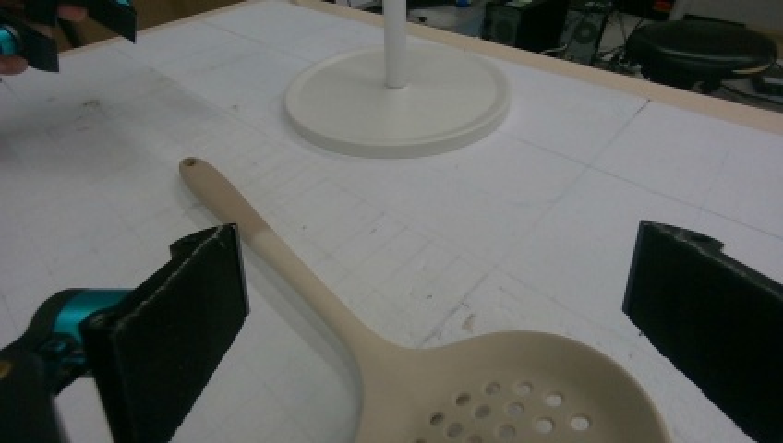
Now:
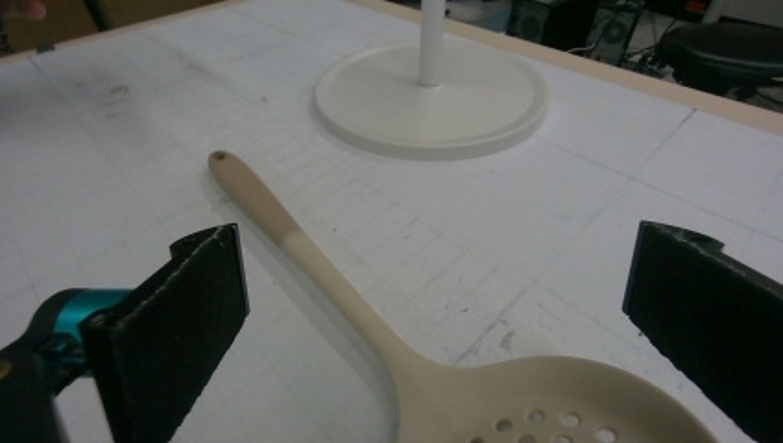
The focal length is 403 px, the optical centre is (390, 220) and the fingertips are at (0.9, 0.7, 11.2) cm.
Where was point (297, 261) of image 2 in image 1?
[267, 259]
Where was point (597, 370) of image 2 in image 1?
[553, 341]
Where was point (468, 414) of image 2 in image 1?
[429, 391]
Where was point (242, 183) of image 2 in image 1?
[214, 188]
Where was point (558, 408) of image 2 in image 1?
[513, 379]
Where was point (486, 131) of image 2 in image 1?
[450, 128]
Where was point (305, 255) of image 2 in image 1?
[275, 253]
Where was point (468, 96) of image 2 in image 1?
[433, 96]
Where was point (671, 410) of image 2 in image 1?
[618, 377]
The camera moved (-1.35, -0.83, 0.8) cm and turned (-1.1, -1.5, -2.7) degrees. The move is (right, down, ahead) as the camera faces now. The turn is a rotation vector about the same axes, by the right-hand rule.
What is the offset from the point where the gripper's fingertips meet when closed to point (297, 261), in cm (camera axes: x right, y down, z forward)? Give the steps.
In image 1: (267, 259)
Lens distortion: small
Without the rotation = (267, 259) rotated by (1.1, 1.5, 2.7) degrees = (277, 245)
Shift in x = 277 - 297 = -20 px
Pixels from centre = 277 - 390 = -113 px
Depth = (focal length · move right - pixels from centre · move ahead) / shift = (403 · (-1.35) - (-113) · 0.8) / (-20) = (-544.05 - (-90.4)) / (-20) = -453.65 / (-20) = 22.7 cm
Right of the camera = (x - centre x) · depth / focal length = (297 - 390) · 22.7 / 403 = -5.2 cm
Down from the camera = (y - centre y) · depth / focal length = (261 - 220) · 22.7 / 403 = 2.3 cm
From the fingertips = (right, down, depth) - fingertips = (-5.2, 2.3, 22.7) - (0.9, 0.7, 11.2) = (-6.1, 1.6, 11.5) cm
Between the fingers? no
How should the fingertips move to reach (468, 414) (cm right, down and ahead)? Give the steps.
In image 1: (429, 391)
Lens distortion: small
Without the rotation = (429, 391) rotated by (1.1, 1.5, 2.7) degrees = (431, 384)
Shift in x = 431 - 468 = -37 px
Pixels from centre = 431 - 390 = 41 px
Depth = (focal length · move right - pixels from centre · move ahead) / shift = (403 · (-1.35) - 41 · 0.8) / (-37) = (-544.05 - 32.8) / (-37) = -576.85 / (-37) = 15.6 cm
Right of the camera = (x - centre x) · depth / focal length = (468 - 390) · 15.6 / 403 = 3.0 cm
Down from the camera = (y - centre y) · depth / focal length = (414 - 220) · 15.6 / 403 = 7.5 cm
From the fingertips = (right, down, depth) - fingertips = (3.0, 7.5, 15.6) - (0.9, 0.7, 11.2) = (2.1, 6.8, 4.4) cm
Between the fingers? no
